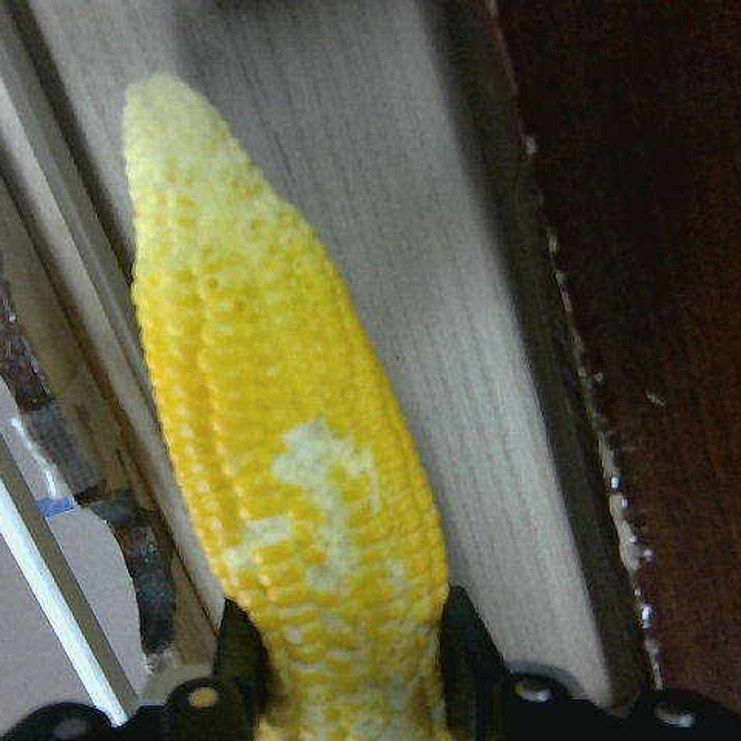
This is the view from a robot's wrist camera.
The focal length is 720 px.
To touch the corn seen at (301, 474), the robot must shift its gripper 1 cm to the left, 4 cm up and 2 cm back.
